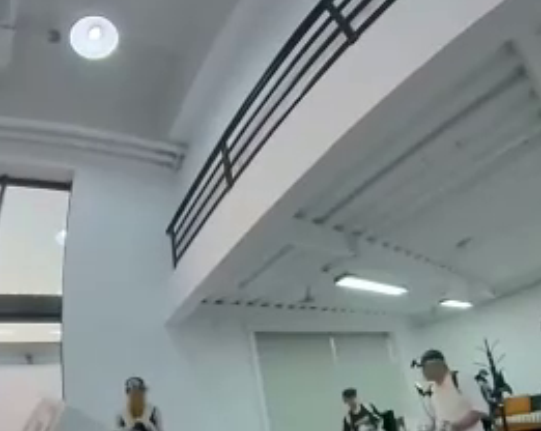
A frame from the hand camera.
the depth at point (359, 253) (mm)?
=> 3031
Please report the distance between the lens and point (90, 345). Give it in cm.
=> 284
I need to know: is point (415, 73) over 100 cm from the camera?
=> Yes
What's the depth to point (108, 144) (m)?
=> 4.09
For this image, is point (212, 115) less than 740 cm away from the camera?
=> Yes
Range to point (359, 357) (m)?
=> 4.95
